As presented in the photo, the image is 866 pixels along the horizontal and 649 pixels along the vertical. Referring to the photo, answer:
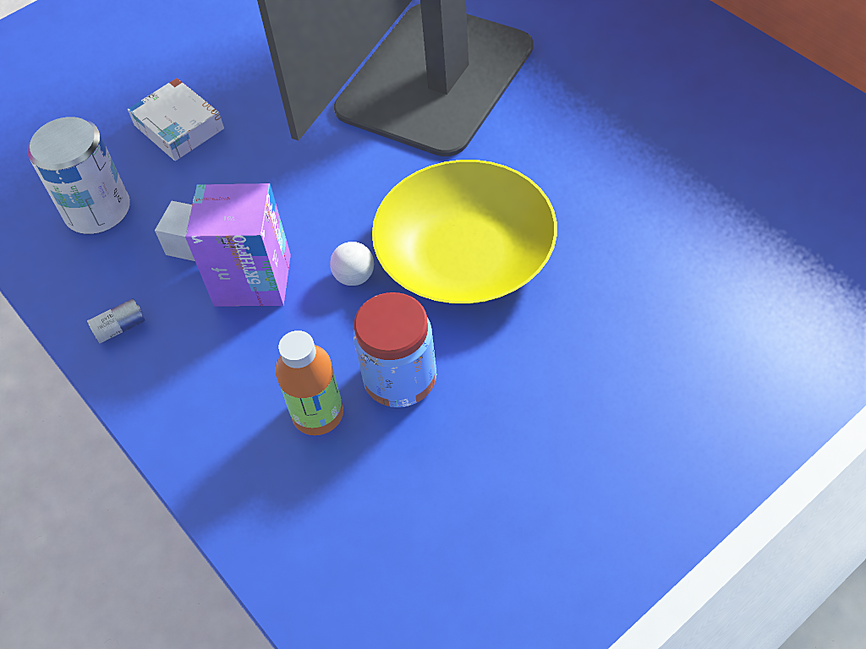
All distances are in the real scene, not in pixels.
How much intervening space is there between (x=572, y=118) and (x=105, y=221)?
0.53 meters

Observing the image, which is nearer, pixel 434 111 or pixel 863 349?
pixel 863 349

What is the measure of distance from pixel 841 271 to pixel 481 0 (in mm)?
563

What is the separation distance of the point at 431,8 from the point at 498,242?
0.26 metres

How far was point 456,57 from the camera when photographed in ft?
3.86

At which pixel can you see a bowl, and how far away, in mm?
[464,231], 1084 mm

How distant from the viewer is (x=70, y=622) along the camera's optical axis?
1.59 metres

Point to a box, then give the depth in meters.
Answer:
(176, 118), 1.173 meters

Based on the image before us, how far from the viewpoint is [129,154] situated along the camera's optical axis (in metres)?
1.19

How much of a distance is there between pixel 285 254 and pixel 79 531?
85.3cm

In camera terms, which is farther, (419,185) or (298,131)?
(419,185)

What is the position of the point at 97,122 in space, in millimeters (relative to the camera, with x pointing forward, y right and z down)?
(1218, -396, -238)

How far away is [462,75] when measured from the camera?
120.9cm

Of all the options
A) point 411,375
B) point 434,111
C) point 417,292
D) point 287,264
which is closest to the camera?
point 411,375

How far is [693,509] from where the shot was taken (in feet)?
2.95

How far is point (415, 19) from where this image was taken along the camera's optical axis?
1271 millimetres

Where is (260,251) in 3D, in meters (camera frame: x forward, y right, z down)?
(0.976, -0.163, -0.069)

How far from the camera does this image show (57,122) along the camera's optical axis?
1063 millimetres

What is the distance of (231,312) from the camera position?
105.0 centimetres
